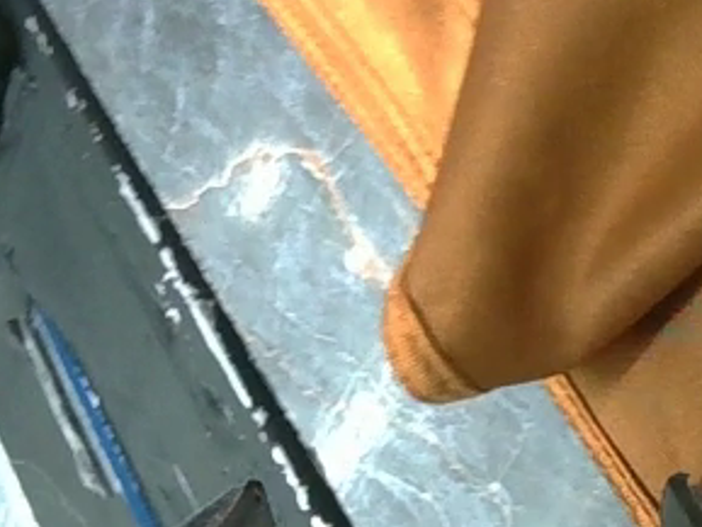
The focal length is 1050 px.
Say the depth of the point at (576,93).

around 13.9 cm

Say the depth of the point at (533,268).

around 14.6 cm

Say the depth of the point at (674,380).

around 14.8 cm

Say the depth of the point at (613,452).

around 16.8 cm

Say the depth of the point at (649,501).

around 16.2 cm

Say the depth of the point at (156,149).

around 28.5 cm

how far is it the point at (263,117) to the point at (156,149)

around 4.7 cm

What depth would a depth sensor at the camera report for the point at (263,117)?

around 24.9 cm

